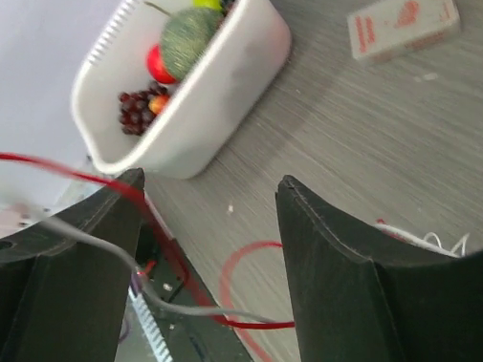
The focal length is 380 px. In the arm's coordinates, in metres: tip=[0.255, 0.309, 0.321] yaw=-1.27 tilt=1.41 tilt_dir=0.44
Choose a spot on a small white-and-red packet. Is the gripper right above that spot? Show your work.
Small white-and-red packet: pixel (417, 17)
Going straight down, the gripper lands at: (416, 270)
Error right in the picture: about 0.069 m
Error up in the picture: about 0.257 m
Picture right, in the arm's axes = (cos(yaw), sin(yaw)) = (cos(-1.27), sin(-1.27)) = (0.296, -0.955)
Picture up, in the arm's axes = (-sin(yaw), cos(yaw)) = (0.955, 0.296)
Move = error right * picture right + error up * picture up = 0.069 * (0.296, -0.955) + 0.257 * (0.955, 0.296) = (0.266, 0.010) m
New position = tip + move = (0.255, 0.309) + (0.266, 0.010) = (0.521, 0.319) m
Length of the move = sqrt(0.266^2 + 0.010^2) = 0.266 m
Lined up (within 0.02 m)? 0.266 >= 0.02, so no
